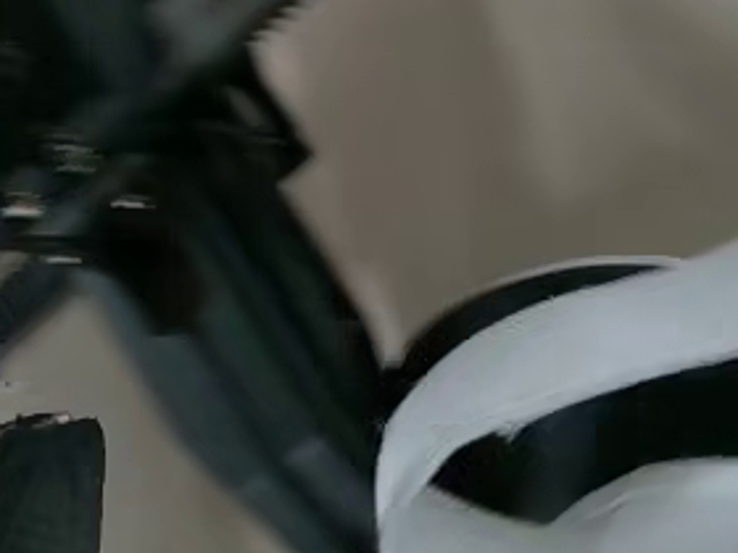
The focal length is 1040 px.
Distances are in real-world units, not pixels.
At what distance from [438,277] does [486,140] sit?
25 millimetres

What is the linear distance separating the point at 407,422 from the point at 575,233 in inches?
2.49

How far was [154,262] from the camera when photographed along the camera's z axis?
0.14 meters

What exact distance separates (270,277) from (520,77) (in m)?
0.07

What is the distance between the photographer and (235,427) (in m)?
0.14

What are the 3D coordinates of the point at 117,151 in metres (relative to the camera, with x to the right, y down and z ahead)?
(-0.033, -0.016, 0.138)

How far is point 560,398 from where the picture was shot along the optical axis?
0.11 metres

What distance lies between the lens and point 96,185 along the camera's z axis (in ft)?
0.46

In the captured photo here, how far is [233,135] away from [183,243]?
2.1 centimetres

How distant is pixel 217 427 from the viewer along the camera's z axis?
136 mm

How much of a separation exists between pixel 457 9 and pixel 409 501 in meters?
0.11

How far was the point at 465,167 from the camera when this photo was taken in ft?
0.60

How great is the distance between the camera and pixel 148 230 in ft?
0.47

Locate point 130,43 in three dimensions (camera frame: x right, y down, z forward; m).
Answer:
(-0.031, -0.031, 0.138)

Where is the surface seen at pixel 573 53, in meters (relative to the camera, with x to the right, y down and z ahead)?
(0.034, -0.037, 0.177)

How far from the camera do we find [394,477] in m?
0.12

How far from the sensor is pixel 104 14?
0.451 ft

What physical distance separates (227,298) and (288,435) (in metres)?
0.02
